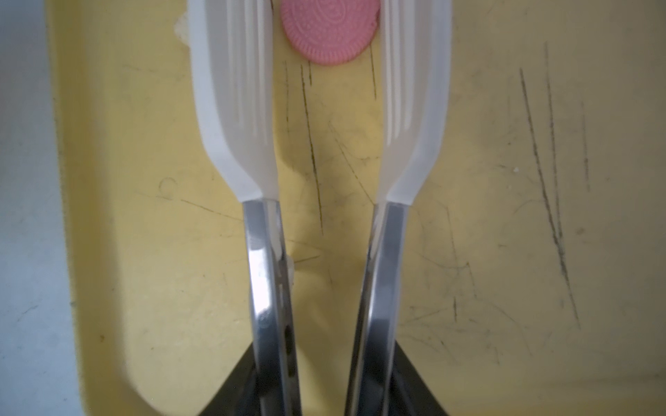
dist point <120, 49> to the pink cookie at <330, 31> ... 90 millimetres
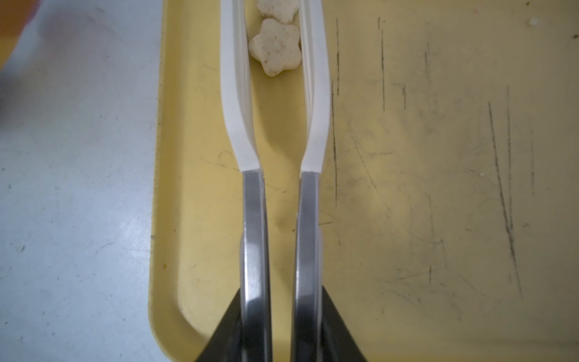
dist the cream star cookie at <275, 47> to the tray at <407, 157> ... 100 millimetres
